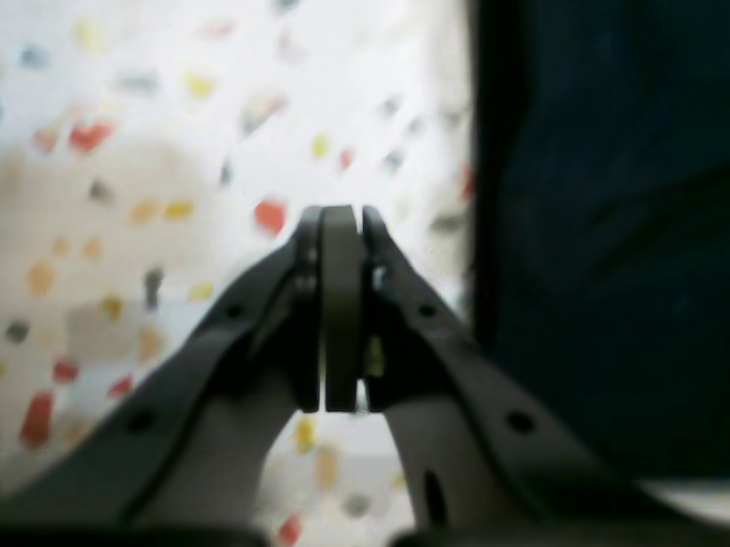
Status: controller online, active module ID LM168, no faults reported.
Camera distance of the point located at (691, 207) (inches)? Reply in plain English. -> Somewhere near 6.7 inches.
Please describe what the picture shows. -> A black gripper is positioned above a pale surface speckled with red, yellow, orange and grey flecks, with a large, dark, fabric-like item on the right.
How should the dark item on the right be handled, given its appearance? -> If it proves to be soft fabric, grip it gently by an edge and lift it slowly.
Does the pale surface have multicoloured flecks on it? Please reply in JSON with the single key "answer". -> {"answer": "yes"}
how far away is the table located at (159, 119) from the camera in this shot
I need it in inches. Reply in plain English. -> It's about 6.1 inches away.
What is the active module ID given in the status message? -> The ID is LM168.
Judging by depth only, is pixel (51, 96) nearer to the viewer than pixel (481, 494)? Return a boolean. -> false
